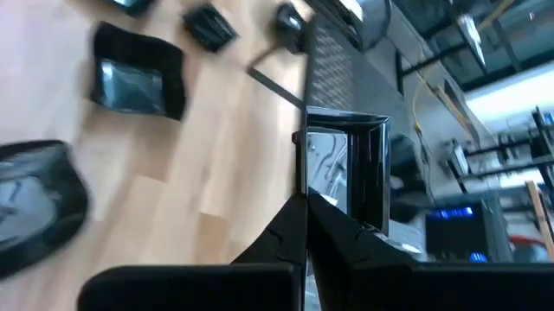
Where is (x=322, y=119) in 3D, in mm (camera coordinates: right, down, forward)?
(19, -17, 130)

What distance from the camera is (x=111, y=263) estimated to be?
237 mm

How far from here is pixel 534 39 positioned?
356.4cm

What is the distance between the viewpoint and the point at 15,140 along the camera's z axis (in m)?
0.22

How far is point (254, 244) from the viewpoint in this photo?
0.216 feet

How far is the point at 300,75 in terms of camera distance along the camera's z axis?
49.4 cm

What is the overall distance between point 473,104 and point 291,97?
4.89 meters

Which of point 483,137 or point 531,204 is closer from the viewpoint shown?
point 531,204

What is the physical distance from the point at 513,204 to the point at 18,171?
351.2 centimetres

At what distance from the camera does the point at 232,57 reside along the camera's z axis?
39.5 centimetres

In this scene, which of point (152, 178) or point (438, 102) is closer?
point (152, 178)

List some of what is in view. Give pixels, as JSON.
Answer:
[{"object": "square plate", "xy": [337, 203]}]

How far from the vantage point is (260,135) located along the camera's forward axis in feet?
1.29

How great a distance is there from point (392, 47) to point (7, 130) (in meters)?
3.56

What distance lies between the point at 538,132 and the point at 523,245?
1138 mm

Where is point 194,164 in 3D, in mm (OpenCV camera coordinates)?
(-98, 10, 313)

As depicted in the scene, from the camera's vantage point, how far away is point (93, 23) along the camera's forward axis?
0.918 feet
